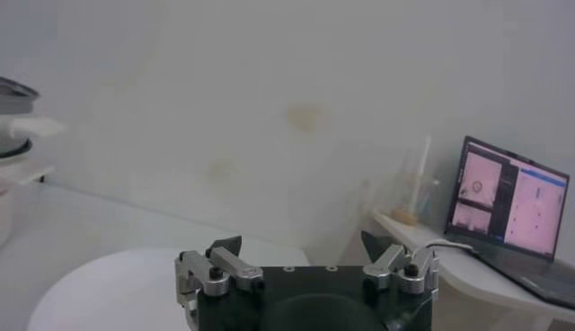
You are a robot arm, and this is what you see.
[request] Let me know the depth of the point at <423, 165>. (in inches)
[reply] about 28.2 in
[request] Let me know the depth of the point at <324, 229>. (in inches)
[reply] about 30.4 in
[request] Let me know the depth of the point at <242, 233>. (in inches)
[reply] about 28.9 in
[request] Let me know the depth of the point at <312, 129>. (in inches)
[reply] about 27.9 in
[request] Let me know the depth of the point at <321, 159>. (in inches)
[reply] about 28.7 in
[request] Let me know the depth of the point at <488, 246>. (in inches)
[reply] about 27.1 in
